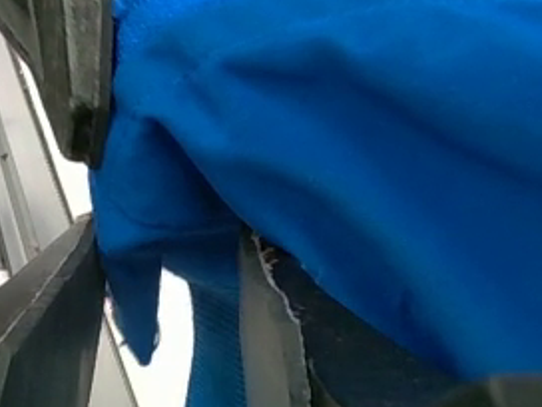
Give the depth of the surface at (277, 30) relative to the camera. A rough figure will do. 12 centimetres
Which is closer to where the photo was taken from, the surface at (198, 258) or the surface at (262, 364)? The surface at (262, 364)
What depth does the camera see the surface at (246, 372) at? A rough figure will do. 13 centimetres
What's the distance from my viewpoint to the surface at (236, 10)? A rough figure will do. 12 centimetres
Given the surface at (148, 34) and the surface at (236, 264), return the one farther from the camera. The surface at (236, 264)
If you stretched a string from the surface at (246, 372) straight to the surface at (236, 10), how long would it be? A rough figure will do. 6 centimetres
